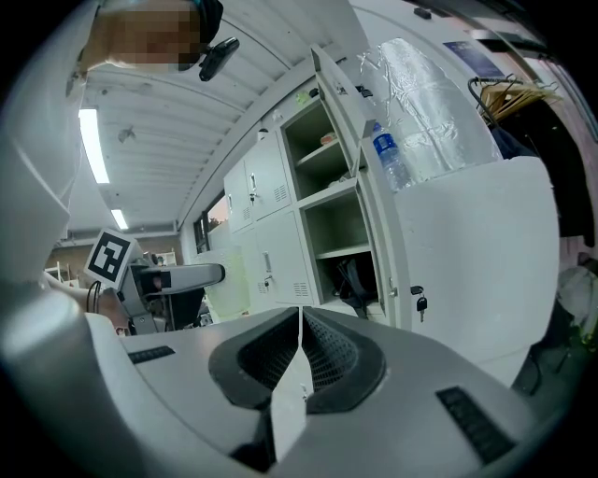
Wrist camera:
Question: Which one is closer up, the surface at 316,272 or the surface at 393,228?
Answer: That's the surface at 393,228.

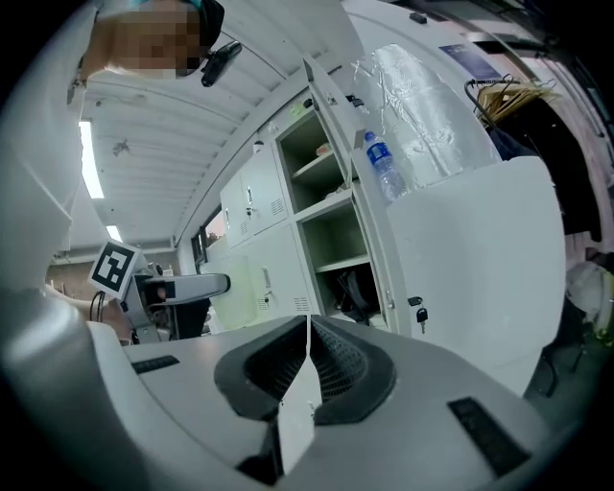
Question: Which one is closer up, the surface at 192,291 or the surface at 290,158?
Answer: That's the surface at 192,291.

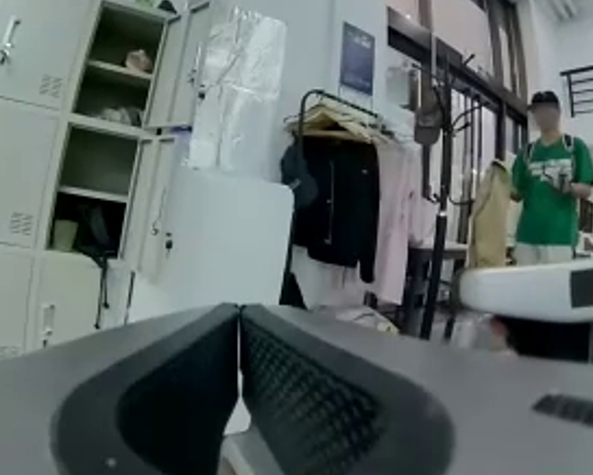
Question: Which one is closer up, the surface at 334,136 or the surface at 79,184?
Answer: That's the surface at 79,184.

